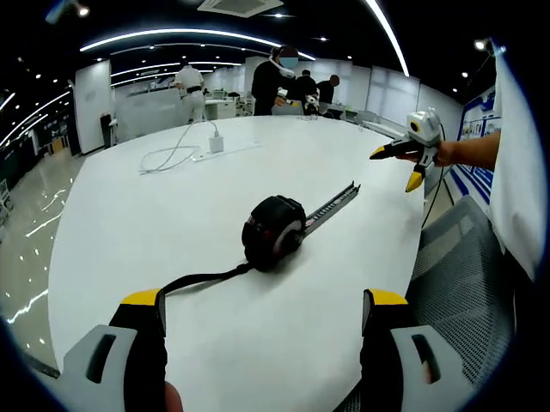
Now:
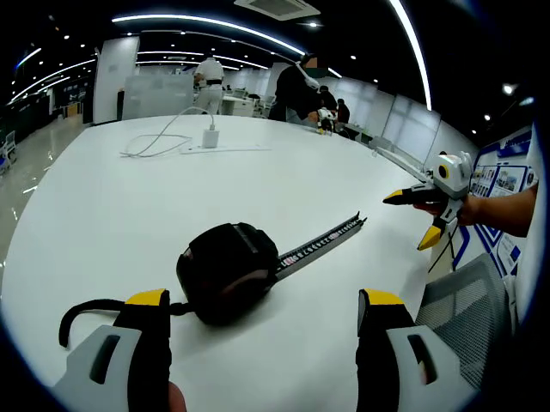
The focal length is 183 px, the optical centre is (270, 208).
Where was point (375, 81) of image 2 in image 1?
[349, 57]
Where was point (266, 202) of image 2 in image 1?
[279, 186]
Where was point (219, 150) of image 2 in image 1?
[226, 153]
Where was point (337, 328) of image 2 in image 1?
[354, 263]
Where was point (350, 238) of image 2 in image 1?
[350, 202]
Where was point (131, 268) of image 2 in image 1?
[192, 253]
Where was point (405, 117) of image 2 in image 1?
[384, 87]
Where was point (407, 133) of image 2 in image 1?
[390, 102]
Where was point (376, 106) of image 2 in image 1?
[355, 81]
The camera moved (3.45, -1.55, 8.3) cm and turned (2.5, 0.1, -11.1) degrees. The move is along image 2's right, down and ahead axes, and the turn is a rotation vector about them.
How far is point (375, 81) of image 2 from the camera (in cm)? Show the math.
Same point in image 1: (349, 57)
Lens distortion: too large to triangulate
Estimated depth ≈ 379.8 cm
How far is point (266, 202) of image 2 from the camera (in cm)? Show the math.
Same point in image 1: (279, 186)
Lens distortion: small
Corrected for the turn = (279, 186) rotated by (-2.5, -0.1, 11.1) degrees = (282, 196)
Parallax in x = 282 − 266 = 16 px
Pixels from centre = 282 − 270 = 12 px
Depth = (focal length × move right − pixels from centre × move ahead) / parallax = (183 × 3.45 − 12 × 8.3) / 16 = (631.35 − 99.6) / 16 = 531.75 / 16 = 33.2 cm
